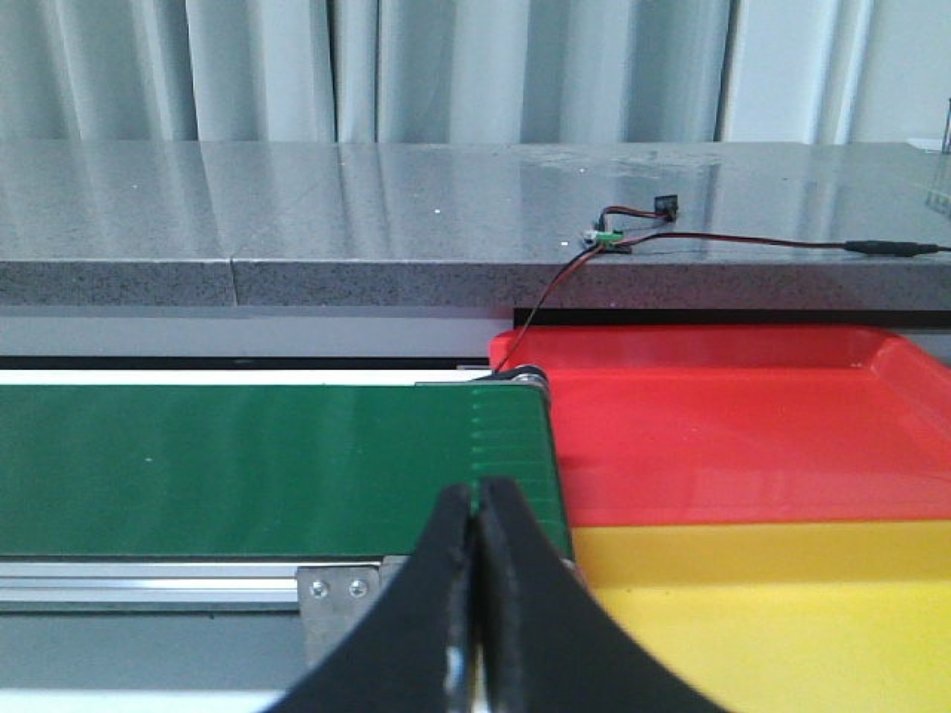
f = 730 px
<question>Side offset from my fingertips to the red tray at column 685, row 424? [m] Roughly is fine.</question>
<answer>0.15 m right</answer>
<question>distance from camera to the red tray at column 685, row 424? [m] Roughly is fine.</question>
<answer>0.51 m</answer>
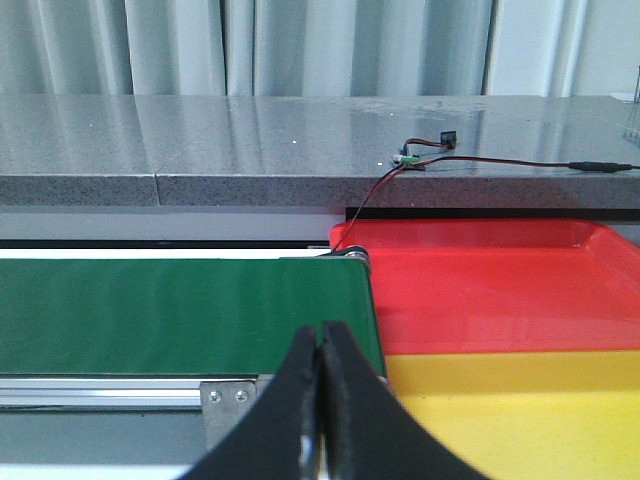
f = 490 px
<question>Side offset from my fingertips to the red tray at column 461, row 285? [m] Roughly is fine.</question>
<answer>0.14 m right</answer>
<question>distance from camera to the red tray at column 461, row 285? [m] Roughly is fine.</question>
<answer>0.51 m</answer>
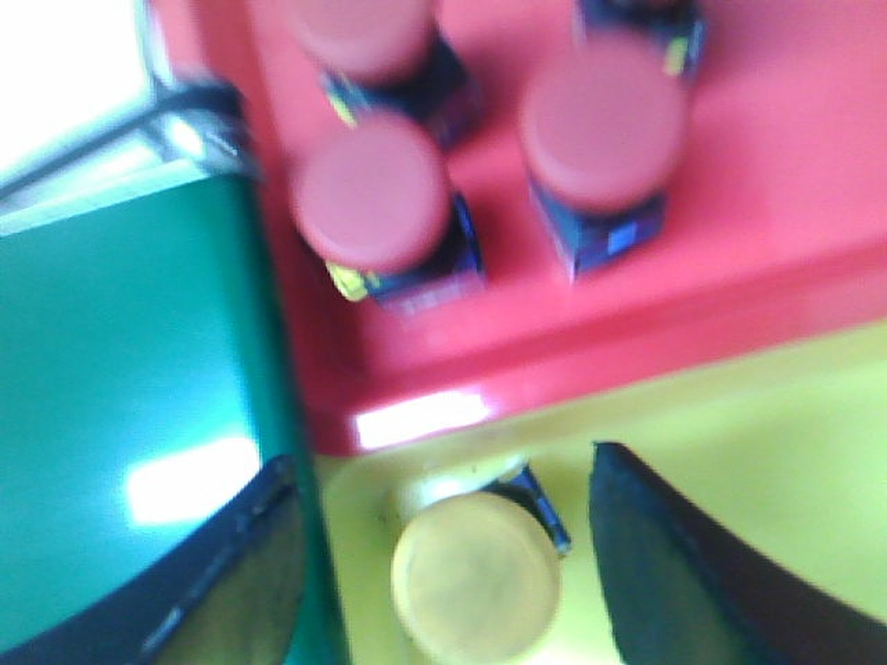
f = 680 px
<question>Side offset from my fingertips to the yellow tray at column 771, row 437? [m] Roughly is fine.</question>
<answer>0.10 m right</answer>
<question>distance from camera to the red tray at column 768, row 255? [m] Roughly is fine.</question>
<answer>0.23 m</answer>
